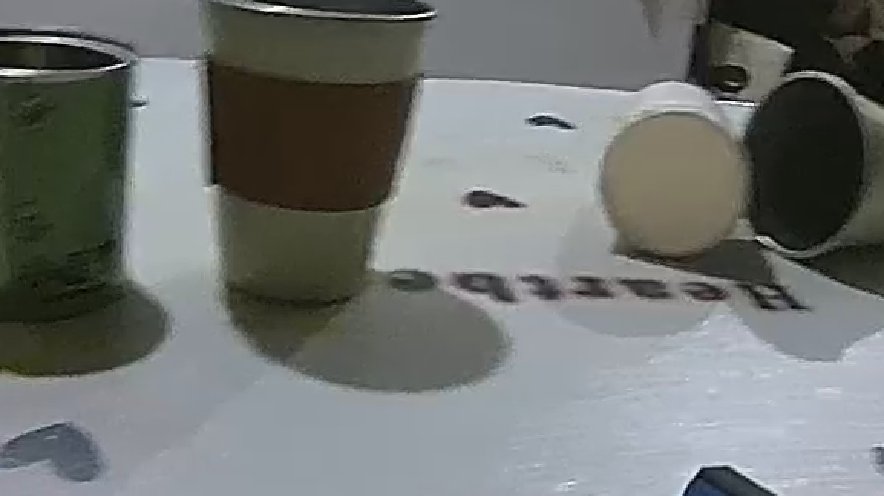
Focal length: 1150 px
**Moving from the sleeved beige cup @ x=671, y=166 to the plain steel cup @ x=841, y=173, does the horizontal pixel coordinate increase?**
Yes.

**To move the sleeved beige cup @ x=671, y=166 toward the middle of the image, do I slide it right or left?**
Left.

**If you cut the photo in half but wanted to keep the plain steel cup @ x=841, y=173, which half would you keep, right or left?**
Right.

